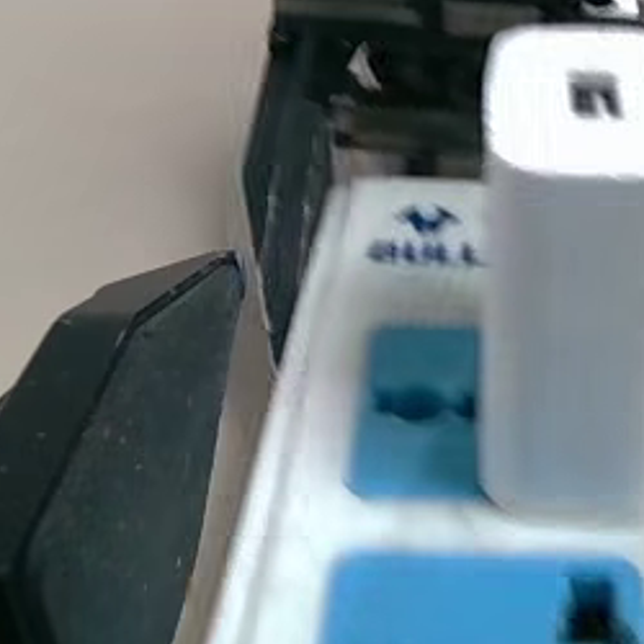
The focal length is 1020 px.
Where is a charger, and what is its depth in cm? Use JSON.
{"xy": [601, 258], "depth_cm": 10.6}
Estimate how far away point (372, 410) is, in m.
0.14
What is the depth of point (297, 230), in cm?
18.1
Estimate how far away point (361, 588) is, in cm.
11.2
